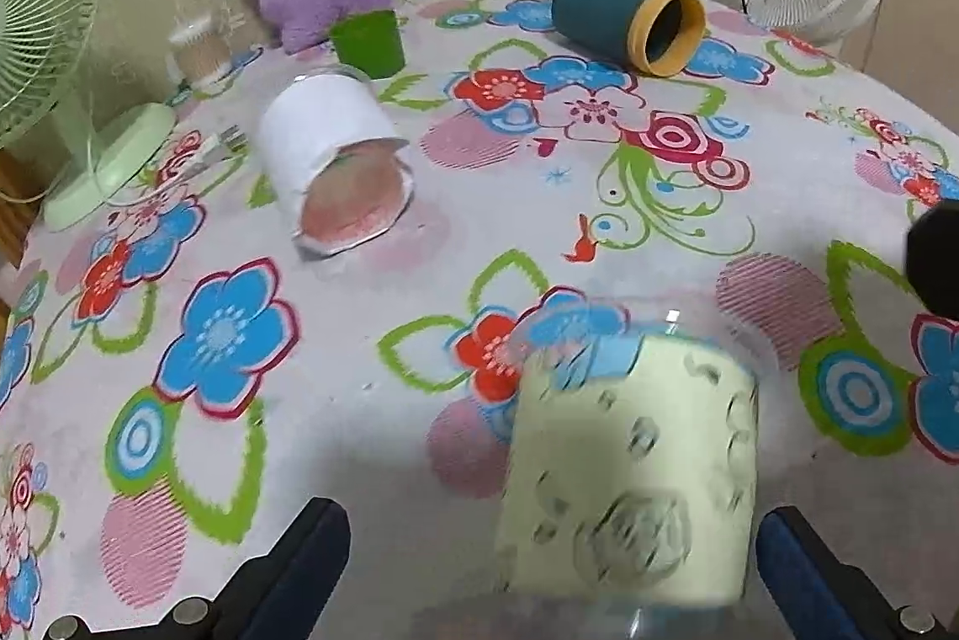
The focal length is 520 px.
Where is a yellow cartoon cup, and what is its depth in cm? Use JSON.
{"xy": [635, 437], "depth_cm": 10.6}
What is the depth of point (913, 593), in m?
0.133
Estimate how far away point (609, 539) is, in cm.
9.9
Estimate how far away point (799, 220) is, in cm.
22.8
